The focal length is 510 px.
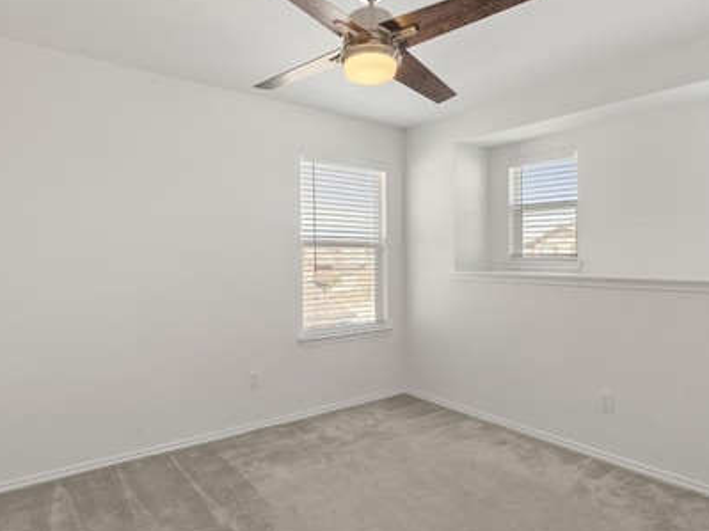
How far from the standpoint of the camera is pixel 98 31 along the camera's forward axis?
2.73 meters

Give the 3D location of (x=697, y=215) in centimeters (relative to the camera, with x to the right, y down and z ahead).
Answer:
(217, -31, 325)

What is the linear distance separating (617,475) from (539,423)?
0.70 meters

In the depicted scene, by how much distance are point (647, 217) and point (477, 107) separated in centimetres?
151

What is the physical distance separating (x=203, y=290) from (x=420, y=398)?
220cm

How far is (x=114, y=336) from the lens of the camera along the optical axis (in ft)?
10.5

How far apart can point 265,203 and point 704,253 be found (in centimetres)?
298

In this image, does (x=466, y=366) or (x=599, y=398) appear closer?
(x=599, y=398)

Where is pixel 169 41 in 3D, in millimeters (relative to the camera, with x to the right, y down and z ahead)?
(-1042, -1259, 2866)

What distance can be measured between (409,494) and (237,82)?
2.85m

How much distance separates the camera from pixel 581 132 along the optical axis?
386 cm

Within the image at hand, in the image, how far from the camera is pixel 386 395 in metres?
4.64

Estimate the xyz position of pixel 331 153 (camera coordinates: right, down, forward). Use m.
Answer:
(-0.20, -0.93, 4.26)

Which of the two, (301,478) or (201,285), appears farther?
(201,285)

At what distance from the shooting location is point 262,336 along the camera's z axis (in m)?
3.87

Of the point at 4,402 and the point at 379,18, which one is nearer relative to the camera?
the point at 379,18

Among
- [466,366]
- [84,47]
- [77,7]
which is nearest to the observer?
[77,7]

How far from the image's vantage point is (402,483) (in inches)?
115

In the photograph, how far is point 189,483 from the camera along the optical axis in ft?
9.49

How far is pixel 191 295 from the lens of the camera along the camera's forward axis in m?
3.53

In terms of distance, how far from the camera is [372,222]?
183 inches

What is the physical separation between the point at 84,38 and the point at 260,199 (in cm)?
150

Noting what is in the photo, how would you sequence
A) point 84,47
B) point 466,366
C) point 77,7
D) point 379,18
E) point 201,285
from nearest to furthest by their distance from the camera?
point 379,18
point 77,7
point 84,47
point 201,285
point 466,366
